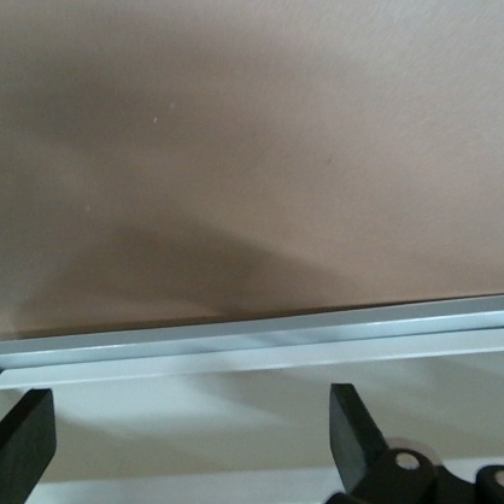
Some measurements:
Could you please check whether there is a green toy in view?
No, there is no green toy in view.
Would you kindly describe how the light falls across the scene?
The lighting is uneven, with soft shadows falling across parts of the scene.
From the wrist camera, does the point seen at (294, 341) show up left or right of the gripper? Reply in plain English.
Right.
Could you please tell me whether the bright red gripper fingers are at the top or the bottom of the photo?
At the bottom, but they're black.
